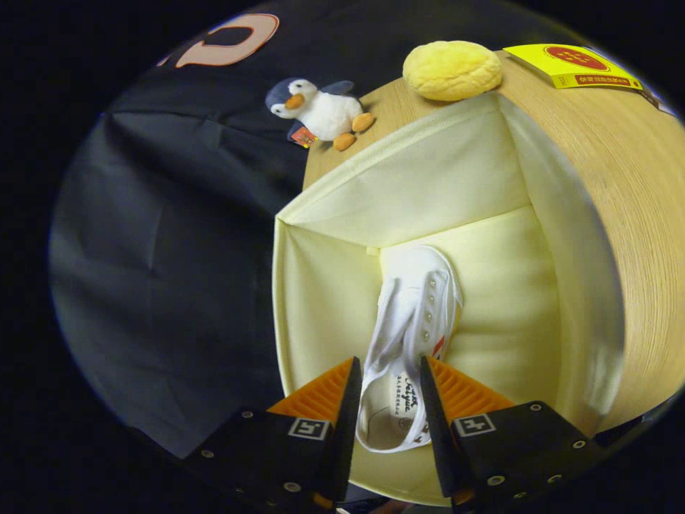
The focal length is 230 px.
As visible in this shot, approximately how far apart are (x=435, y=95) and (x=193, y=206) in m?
0.74

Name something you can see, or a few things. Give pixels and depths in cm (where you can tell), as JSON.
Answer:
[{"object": "wooden table", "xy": [636, 214]}, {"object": "yellow booklet", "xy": [575, 66]}, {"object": "white canvas shoe", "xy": [414, 307]}, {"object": "penguin plush", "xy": [318, 111], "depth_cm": 35.2}, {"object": "pale yellow fabric storage box", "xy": [422, 171], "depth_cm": 15.9}, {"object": "round yellow plush bun", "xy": [452, 69]}]

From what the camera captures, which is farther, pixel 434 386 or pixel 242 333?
pixel 242 333

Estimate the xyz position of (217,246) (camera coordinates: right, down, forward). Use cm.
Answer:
(-40.7, -4.1, 68.5)

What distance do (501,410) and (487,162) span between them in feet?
0.60

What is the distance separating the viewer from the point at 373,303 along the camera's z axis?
0.884 ft

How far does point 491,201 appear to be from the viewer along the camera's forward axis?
0.18 metres

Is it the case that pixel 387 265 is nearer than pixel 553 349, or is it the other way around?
pixel 553 349

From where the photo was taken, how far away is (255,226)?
780 millimetres

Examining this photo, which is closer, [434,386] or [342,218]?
[434,386]

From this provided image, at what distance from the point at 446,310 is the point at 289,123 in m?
0.84

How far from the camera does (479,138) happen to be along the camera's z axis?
0.12 meters

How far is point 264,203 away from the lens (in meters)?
0.80

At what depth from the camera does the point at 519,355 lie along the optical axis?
0.17m

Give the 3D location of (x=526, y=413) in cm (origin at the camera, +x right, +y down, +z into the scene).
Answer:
(6.6, 7.0, 4.8)

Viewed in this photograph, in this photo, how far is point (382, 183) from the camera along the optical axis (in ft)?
0.58

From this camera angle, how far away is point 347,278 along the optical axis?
26.1cm

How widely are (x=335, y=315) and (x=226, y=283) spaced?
576 millimetres
